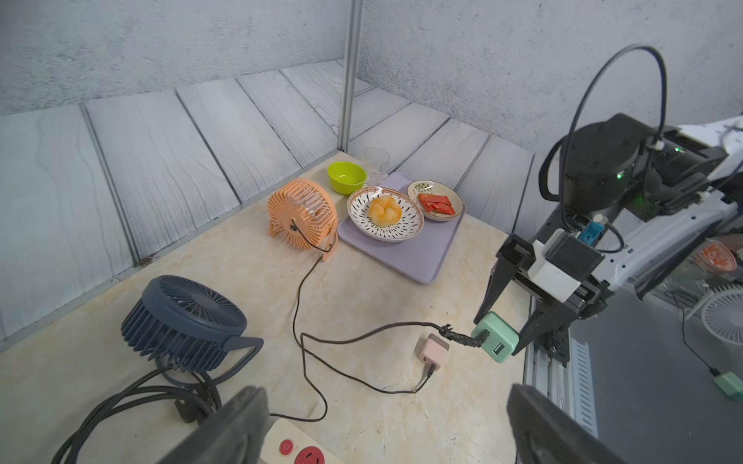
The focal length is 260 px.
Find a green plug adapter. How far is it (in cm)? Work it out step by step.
Location: (501, 340)
Endpoints: (484, 349), (508, 324)
Span in pixels = sqrt((508 - 484)**2 + (349 - 324)**2) = 35 px
True span ~ 3.6 cm
Depth = focal length * true span / span in pixels = 260 * 3.6 / 35 = 26.7 cm
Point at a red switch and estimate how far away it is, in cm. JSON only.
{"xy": [287, 447], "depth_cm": 32.3}
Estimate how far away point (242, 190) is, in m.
0.62
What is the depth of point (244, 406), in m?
0.08
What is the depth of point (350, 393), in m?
0.40
